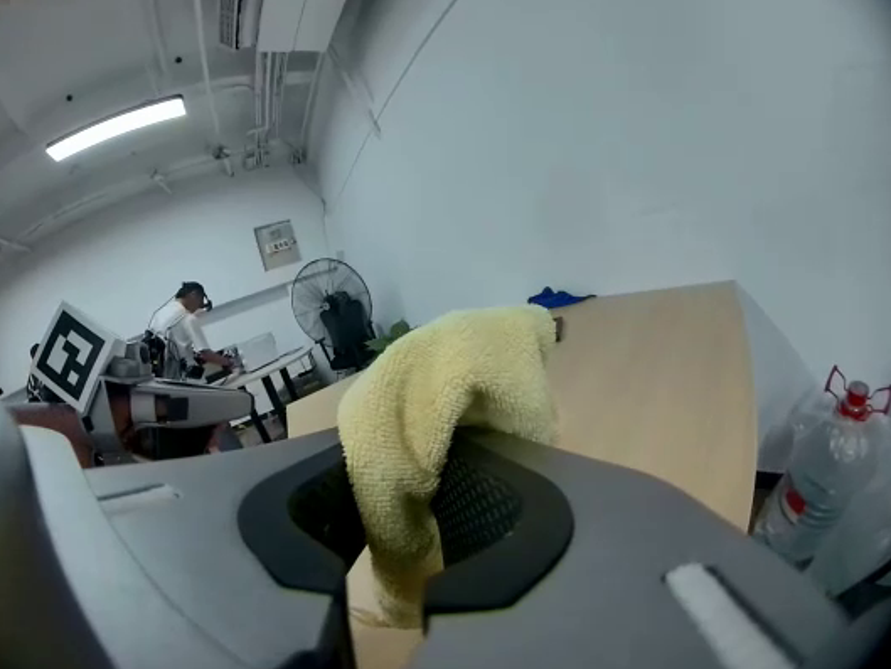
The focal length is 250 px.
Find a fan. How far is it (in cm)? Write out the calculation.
Pixel: (330, 295)
Endpoints: (296, 316), (371, 312)
Size in the image = √((371 - 296)² + (316 - 312)²) = 75 px
Physical size ≈ 72.9 cm
Depth = focal length · physical size / size in the image = 250 · 72.9 / 75 = 243.0 cm
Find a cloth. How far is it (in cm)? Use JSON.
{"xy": [472, 368], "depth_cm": 7.6}
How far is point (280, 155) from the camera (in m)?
2.725
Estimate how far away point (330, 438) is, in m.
0.080
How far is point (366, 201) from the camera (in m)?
1.998
